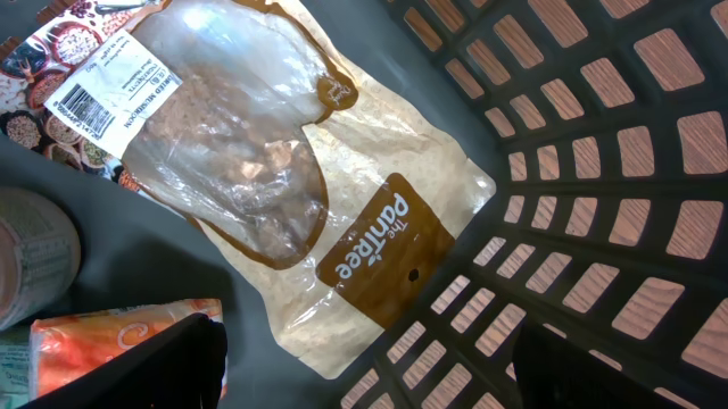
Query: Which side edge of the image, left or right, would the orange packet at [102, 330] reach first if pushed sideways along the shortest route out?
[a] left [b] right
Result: [a]
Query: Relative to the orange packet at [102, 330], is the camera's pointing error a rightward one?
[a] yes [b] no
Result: [a]
